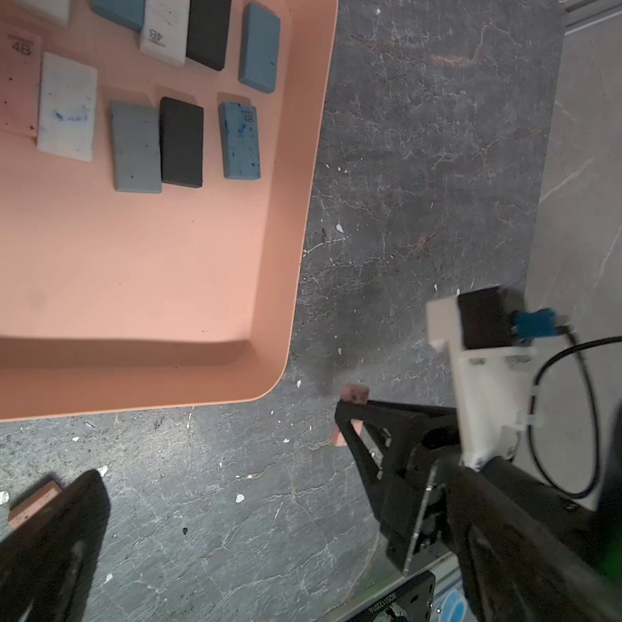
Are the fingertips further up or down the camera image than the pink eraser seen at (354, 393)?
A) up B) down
B)
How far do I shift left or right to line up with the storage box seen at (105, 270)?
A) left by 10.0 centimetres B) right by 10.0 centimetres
A)
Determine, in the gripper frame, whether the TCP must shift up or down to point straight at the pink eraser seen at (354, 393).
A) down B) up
A)
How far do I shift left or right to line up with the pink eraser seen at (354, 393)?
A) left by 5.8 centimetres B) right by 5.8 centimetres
B)
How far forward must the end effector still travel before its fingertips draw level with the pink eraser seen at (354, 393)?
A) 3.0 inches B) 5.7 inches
B)
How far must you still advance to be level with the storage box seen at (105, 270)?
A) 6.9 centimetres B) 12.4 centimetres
B)
